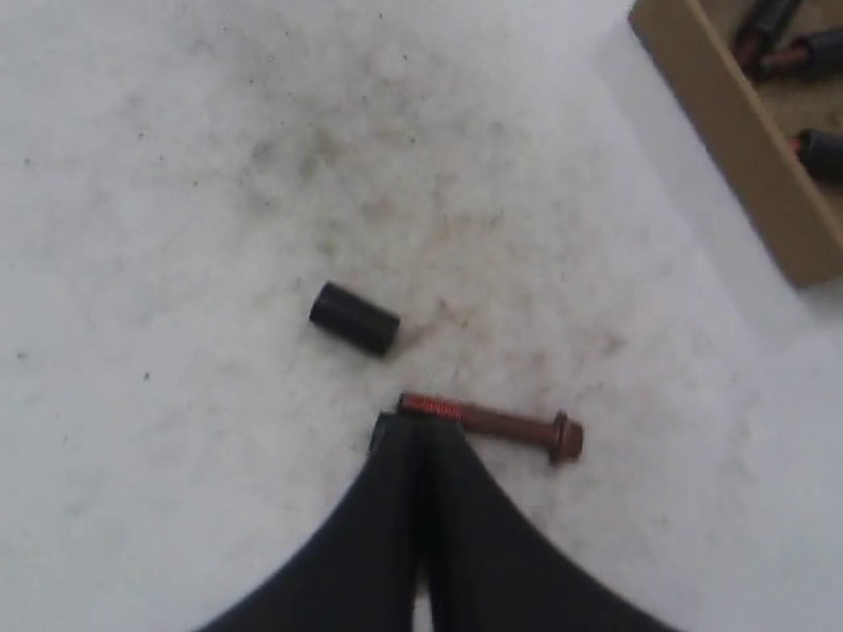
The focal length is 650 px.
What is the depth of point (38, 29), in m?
0.28
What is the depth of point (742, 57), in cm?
30.9
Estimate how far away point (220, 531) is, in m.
0.24
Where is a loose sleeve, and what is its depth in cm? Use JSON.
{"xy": [353, 319], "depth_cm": 25.3}
